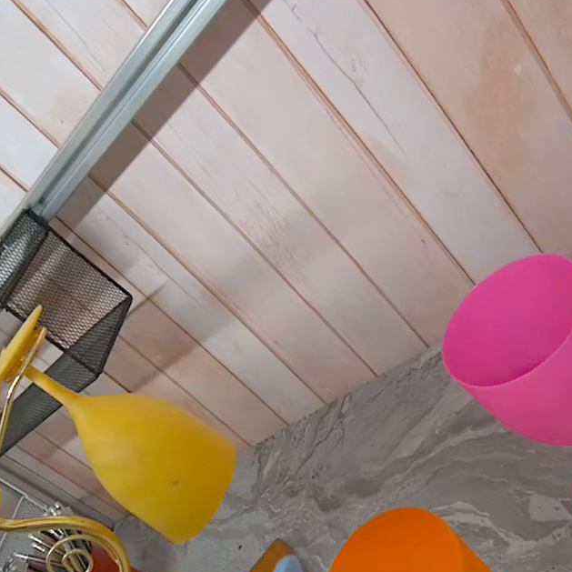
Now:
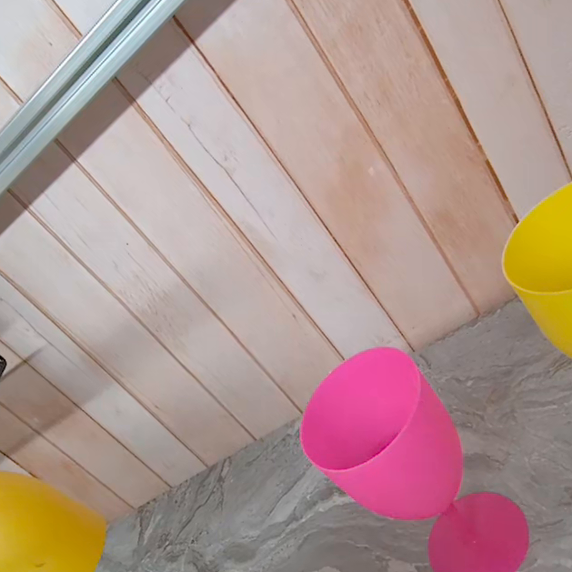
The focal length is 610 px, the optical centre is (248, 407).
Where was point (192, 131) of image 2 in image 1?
[319, 41]
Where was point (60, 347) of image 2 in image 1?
[181, 283]
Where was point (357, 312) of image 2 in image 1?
[494, 233]
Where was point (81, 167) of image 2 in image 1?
[203, 92]
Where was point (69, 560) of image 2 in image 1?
[203, 480]
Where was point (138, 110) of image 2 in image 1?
[263, 23]
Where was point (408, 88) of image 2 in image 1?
out of view
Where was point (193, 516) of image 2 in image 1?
[313, 453]
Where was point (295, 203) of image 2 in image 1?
[428, 114]
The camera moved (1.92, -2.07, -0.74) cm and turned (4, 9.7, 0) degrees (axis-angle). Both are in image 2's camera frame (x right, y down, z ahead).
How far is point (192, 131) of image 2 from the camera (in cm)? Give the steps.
Same point in image 1: (319, 41)
Lens distortion: small, but non-square pixels can throw off triangulation
Depth ≈ 51.3 cm
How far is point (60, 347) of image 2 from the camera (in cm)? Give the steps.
Same point in image 1: (181, 283)
Lens distortion: small, but non-square pixels can throw off triangulation
Depth ≈ 66.9 cm
